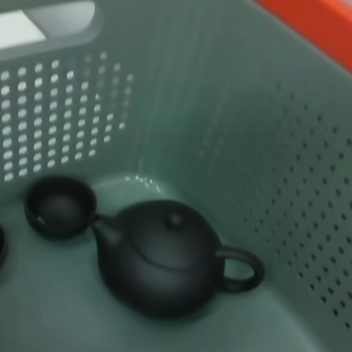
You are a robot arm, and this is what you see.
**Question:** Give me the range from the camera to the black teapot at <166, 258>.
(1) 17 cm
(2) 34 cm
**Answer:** 2

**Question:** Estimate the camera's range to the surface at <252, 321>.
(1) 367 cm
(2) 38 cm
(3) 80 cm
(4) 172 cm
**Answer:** 2

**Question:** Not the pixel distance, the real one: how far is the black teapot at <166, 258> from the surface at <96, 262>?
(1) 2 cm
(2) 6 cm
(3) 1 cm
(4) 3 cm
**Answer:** 2

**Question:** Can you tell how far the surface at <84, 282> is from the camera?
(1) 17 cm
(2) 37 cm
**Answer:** 2

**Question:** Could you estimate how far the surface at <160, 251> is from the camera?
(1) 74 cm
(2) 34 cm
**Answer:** 2

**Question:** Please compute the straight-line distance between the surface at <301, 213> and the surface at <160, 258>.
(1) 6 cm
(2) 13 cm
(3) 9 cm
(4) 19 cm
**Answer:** 3

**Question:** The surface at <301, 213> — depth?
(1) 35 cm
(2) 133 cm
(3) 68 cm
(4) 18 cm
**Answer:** 1

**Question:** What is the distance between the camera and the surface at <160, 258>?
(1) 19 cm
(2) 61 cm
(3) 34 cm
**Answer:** 3

